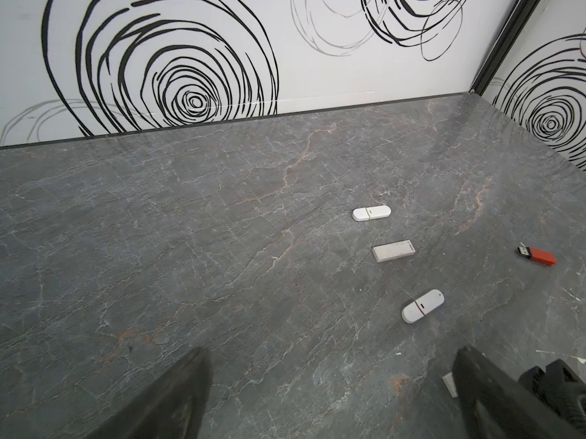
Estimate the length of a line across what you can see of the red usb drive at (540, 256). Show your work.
Actual size ~ 5.8 cm
Edge pixels: (517, 249), (556, 261)
Apparent size = sqrt((556 - 517)**2 + (261 - 249)**2) = 41 px
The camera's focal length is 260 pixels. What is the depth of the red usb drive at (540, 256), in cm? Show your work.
Depth = focal length * actual size / apparent size = 260 * 5.8 / 41 = 36.8 cm
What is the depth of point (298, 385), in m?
0.233
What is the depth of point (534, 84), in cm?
65.8
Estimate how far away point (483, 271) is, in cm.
34.9
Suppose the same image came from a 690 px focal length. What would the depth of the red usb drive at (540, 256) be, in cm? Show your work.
Depth = focal length * actual size / apparent size = 690 * 5.8 / 41 = 97.6 cm
